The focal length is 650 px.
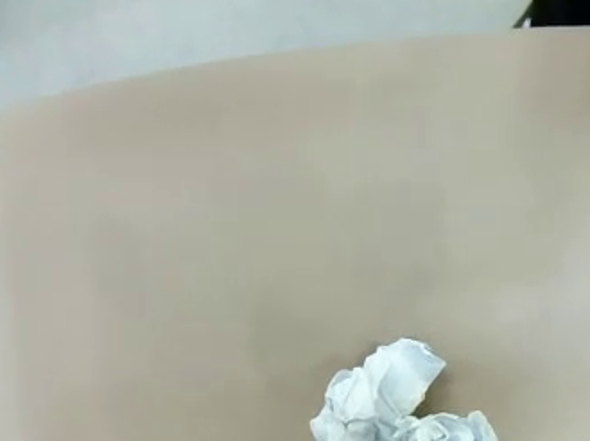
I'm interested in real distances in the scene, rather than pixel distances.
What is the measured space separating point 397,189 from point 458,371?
60 millimetres

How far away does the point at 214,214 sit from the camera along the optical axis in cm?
20.1

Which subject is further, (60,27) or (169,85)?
(60,27)

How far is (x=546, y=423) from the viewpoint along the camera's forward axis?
0.630 feet

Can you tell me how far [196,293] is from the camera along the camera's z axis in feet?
0.664

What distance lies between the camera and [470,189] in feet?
0.636

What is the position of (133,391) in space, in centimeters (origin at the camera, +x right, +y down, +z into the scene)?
(-5.4, 5.5, 20.5)

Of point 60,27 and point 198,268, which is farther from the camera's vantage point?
point 60,27

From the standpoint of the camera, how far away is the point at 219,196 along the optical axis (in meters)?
0.201

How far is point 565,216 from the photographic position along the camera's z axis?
0.191m

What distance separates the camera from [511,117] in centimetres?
19.2

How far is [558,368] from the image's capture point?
191 millimetres

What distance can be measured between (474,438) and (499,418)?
2.8 centimetres

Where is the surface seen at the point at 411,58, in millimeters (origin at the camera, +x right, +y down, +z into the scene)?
(35, -51, 195)

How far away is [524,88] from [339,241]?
7.5cm

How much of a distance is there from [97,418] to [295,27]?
3.121ft
